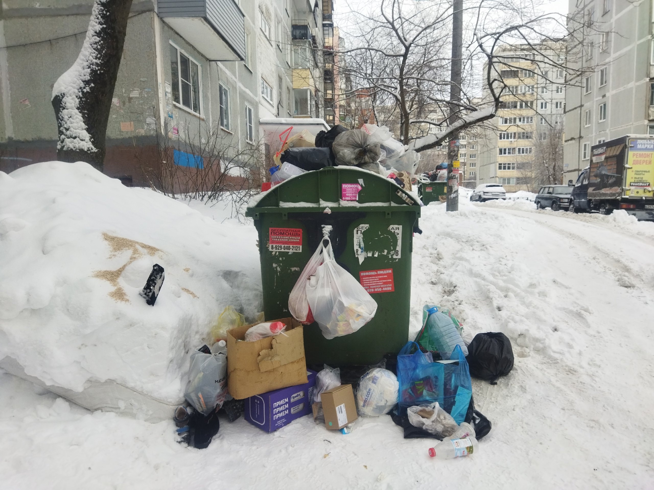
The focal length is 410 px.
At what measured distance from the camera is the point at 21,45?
8.66 meters

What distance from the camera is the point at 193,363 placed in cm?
260

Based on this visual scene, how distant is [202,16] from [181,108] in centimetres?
195

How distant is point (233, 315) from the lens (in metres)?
3.15

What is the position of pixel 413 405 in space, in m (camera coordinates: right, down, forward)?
(0.56, 1.04, 2.66)

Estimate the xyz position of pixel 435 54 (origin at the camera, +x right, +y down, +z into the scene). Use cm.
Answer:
(257, -450, 968)

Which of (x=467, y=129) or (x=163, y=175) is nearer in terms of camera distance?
(x=163, y=175)

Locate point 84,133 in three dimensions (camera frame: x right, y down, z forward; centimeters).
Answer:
(-286, -132, 482)

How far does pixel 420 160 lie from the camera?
4.82 meters

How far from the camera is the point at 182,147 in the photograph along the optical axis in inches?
365

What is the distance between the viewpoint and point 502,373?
2998 mm

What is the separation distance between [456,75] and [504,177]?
182ft

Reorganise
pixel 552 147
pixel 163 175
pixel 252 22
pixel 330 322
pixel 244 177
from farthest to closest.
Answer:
pixel 552 147, pixel 252 22, pixel 244 177, pixel 163 175, pixel 330 322

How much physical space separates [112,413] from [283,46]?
21.0m

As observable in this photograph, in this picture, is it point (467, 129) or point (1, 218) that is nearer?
point (1, 218)

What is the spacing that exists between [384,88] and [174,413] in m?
8.59

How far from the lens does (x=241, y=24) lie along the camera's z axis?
11.0 metres

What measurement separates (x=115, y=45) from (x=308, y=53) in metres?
19.6

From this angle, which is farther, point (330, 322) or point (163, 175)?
point (163, 175)

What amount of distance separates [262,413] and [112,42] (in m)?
4.67

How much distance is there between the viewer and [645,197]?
12.3 metres

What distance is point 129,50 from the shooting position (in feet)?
27.1

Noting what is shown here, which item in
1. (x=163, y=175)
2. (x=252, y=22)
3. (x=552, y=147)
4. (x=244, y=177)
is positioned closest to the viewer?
(x=163, y=175)
